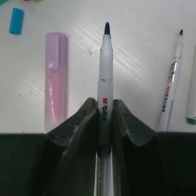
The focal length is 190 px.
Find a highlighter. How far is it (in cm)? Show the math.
Location: (56, 81)
Endpoints: (45, 81), (67, 82)
Size in the image = sqrt((67 - 45)**2 + (82 - 81)**2) = 22 px
Actual size ~ 2.6 cm
Depth = focal length * actual size / size in the image = 190 * 2.6 / 22 = 22.5 cm
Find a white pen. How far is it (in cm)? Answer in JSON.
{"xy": [105, 61], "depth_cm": 13.4}
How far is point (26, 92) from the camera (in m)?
0.232
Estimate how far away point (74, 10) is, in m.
0.231
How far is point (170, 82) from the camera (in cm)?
21.4
